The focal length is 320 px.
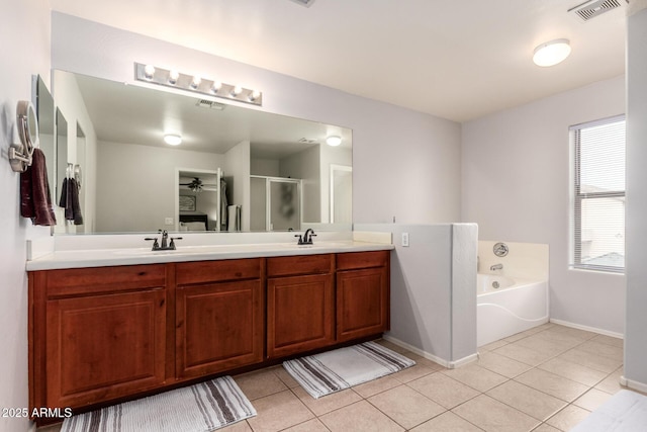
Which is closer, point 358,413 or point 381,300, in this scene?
point 358,413

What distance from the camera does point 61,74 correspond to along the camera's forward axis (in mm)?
2104

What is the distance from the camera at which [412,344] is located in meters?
2.69

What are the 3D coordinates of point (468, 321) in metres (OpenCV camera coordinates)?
(1.12, 0.81, 2.49)

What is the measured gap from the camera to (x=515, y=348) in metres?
2.76

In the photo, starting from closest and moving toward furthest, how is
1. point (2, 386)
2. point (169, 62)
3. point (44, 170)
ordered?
point (2, 386)
point (44, 170)
point (169, 62)

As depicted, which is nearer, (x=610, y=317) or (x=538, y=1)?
(x=538, y=1)

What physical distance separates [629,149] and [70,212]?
374 cm

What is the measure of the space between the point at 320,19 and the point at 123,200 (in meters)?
1.90

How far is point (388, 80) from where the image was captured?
3.14 metres

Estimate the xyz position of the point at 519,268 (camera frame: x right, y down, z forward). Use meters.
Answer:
(2.28, 0.61, 3.75)

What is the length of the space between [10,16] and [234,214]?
1722mm

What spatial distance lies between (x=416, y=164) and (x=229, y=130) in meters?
2.30

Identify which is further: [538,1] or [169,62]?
[169,62]

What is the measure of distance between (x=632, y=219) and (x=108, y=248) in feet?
11.7

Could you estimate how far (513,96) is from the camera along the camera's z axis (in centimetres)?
352

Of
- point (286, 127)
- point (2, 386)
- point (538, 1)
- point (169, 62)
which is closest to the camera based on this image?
point (2, 386)

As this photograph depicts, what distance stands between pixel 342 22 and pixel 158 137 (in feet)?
5.28

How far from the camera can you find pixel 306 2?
204 cm

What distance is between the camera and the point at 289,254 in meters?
2.33

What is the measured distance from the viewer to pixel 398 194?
3799 millimetres

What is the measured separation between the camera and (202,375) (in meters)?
2.01

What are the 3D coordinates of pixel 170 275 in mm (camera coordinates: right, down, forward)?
(-909, 354, 1909)
